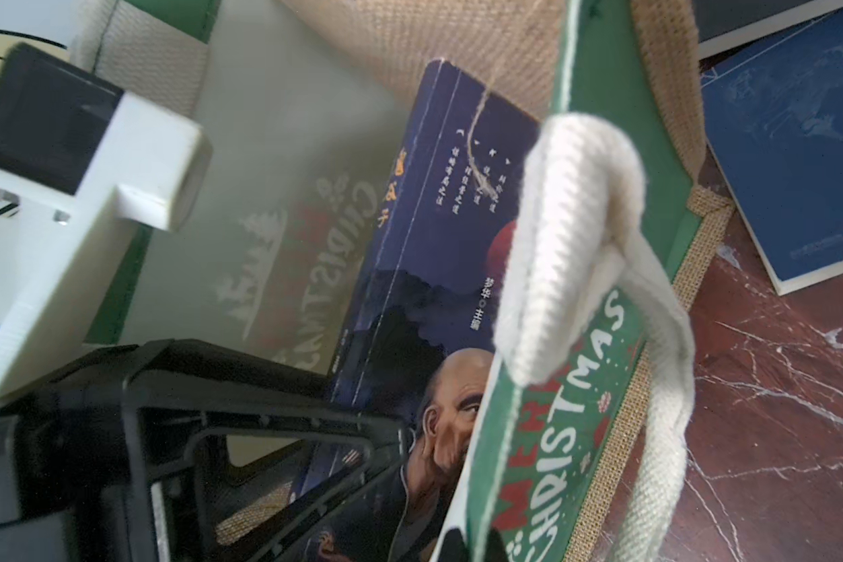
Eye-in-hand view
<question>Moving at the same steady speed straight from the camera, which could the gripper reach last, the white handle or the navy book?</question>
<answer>the navy book</answer>
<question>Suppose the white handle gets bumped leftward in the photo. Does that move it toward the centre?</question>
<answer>yes</answer>
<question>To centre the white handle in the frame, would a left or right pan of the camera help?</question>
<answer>right</answer>
